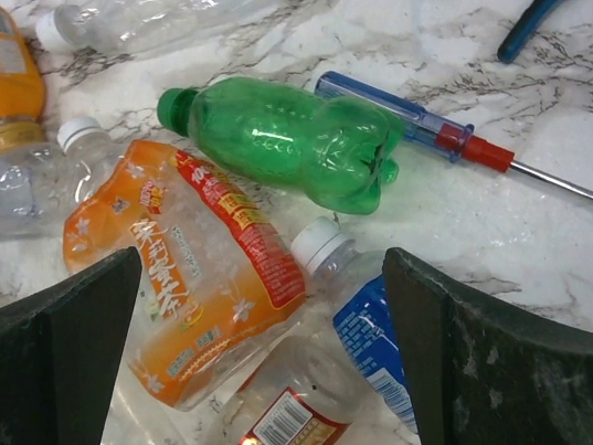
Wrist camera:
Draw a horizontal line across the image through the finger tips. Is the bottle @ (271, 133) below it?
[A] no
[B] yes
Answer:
[A]
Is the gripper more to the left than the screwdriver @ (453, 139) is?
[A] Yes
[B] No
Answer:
[A]
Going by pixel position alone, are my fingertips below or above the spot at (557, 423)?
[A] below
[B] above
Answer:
[B]
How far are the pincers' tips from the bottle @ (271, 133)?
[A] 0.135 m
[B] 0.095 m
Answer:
[B]
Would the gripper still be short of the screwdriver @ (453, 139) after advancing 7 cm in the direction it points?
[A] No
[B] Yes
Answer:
[B]
